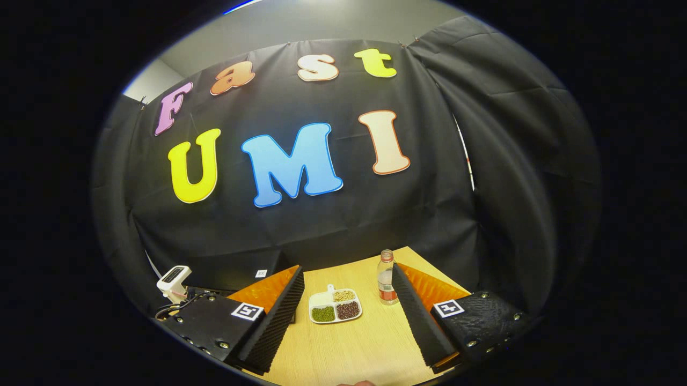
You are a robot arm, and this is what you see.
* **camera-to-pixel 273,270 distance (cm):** 41.2
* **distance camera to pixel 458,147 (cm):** 66.6
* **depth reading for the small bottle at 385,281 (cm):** 38.0
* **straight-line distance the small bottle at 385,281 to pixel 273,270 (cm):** 30.6
